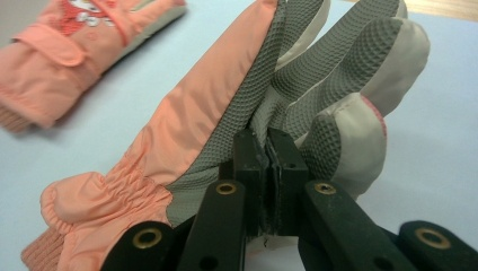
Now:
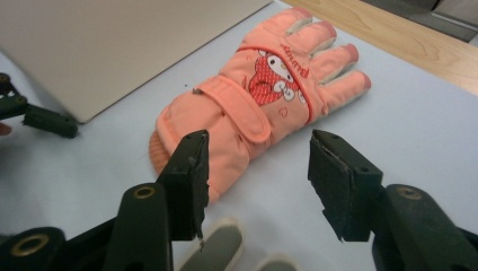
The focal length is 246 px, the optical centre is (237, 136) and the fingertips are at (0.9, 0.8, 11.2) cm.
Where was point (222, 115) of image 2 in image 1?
[34, 52]
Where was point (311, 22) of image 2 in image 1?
out of view
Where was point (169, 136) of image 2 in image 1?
out of view
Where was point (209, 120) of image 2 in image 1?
[18, 58]
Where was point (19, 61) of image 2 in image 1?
out of view
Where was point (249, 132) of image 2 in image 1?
[61, 59]
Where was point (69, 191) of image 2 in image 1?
out of view
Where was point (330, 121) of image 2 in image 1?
[157, 41]
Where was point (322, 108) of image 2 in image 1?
[133, 28]
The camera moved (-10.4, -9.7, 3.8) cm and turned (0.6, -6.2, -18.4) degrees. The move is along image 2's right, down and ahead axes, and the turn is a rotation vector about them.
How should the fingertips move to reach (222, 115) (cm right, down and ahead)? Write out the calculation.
In image 1: (34, 52)
Lens distortion: small
Without the rotation = (34, 52) rotated by (-0.6, 6.2, 18.4) degrees = (108, 9)
Shift in x = 108 - 222 = -114 px
Pixels from centre = 108 - 237 = -129 px
Depth = (focal length * move right - pixels from centre * move ahead) / shift = (246 * (-10.4) - (-129) * 3.8) / (-114) = (-2558.4 - (-490.2)) / (-114) = -2068.2 / (-114) = 18.1 cm
Right of the camera = (x - centre x) * depth / focal length = (222 - 237) * 18.1 / 246 = -1.1 cm
Down from the camera = (y - centre y) * depth / focal length = (115 - 136) * 18.1 / 246 = -1.5 cm
Offset = (right, down, depth) - fingertips = (-1.1, -1.5, 18.1) - (0.9, 0.8, 11.2) = (-2.0, -2.3, 6.9) cm
If I closed now, would that point be between the fingertips? no
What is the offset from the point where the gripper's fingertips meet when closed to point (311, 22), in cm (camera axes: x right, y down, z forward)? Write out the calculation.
In image 1: out of view, so can't triangulate
Estimated depth ~ 24.3 cm
Right of the camera ~ 7.4 cm
Down from the camera ~ -11.4 cm
Offset = (right, down, depth) - fingertips = (7.4, -11.4, 24.3) - (0.9, 0.8, 11.2) = (6.5, -12.2, 13.1) cm
If I closed now, would that point be between the fingertips? no
